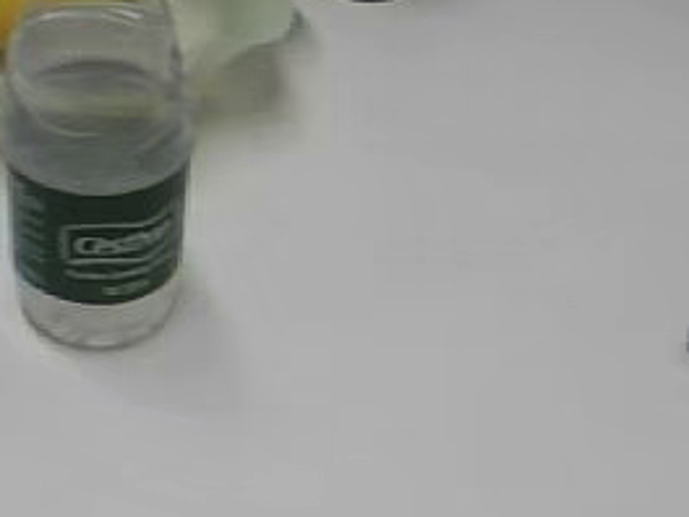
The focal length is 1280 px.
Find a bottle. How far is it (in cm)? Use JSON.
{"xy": [97, 139], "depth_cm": 39.4}
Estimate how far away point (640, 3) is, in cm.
65.3
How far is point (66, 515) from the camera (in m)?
0.412
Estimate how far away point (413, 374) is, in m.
0.466
